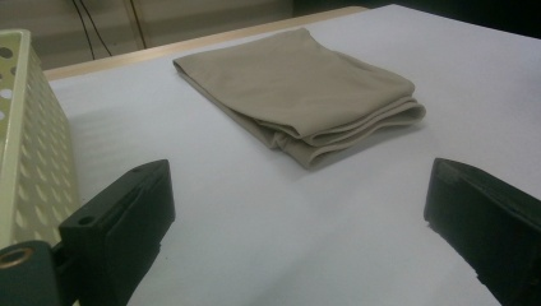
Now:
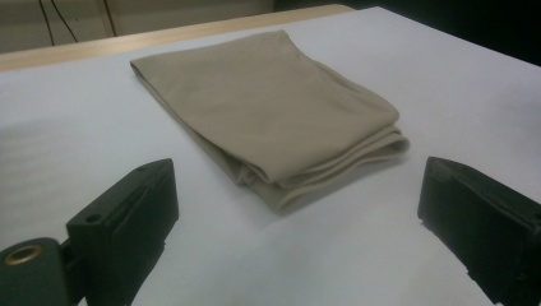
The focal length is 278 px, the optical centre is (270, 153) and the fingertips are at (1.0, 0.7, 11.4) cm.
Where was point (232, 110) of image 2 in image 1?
[262, 91]
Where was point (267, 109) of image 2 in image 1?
[293, 89]
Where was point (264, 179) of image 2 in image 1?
[295, 135]
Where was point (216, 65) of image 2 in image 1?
[246, 58]
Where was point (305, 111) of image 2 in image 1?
[327, 89]
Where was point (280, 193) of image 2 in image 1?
[309, 150]
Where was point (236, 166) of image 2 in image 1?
[269, 134]
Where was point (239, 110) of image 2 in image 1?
[268, 91]
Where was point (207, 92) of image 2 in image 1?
[240, 79]
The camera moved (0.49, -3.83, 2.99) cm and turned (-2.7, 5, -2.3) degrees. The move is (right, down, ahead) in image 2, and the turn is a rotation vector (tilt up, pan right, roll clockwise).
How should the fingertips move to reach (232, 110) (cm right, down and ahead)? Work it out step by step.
Match in image 1: (262, 91)
Lens distortion: small
Without the rotation = (262, 91) rotated by (2.7, -5, 2.3) degrees = (240, 76)
Parallax in y = 76 - 110 = -34 px
Pixels from centre = 76 - 153 = -77 px
Depth = (focal length × move down - pixels from centre × move ahead) / parallax = (278 × (-3.83) - (-77) × 2.99) / (-34) = (-1064.74 - (-230.23)) / (-34) = -834.51 / (-34) = 24.5 cm
Right of the camera = (x - centre x) × depth / focal length = (232 - 270) × 24.5 / 278 = -3.3 cm
Down from the camera = (y - centre y) × depth / focal length = (110 - 153) × 24.5 / 278 = -3.8 cm
From the fingertips = (right, down, depth) - fingertips = (-3.3, -3.8, 24.5) - (1.0, 0.7, 11.4) = (-4.3, -4.5, 13.1) cm
Between the fingers? no
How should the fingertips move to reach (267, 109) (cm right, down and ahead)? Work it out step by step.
Match in image 1: (293, 89)
Lens distortion: small
Without the rotation = (293, 89) rotated by (2.7, -5, 2.3) degrees = (272, 76)
Parallax in y = 76 - 109 = -33 px
Pixels from centre = 76 - 153 = -77 px
Depth = (focal length × move down - pixels from centre × move ahead) / parallax = (278 × (-3.83) - (-77) × 2.99) / (-33) = (-1064.74 - (-230.23)) / (-33) = -834.51 / (-33) = 25.3 cm
Right of the camera = (x - centre x) × depth / focal length = (267 - 270) × 25.3 / 278 = -0.3 cm
Down from the camera = (y - centre y) × depth / focal length = (109 - 153) × 25.3 / 278 = -4.0 cm
From the fingertips = (right, down, depth) - fingertips = (-0.3, -4.0, 25.3) - (1.0, 0.7, 11.4) = (-1.3, -4.7, 13.9) cm
Between the fingers? no
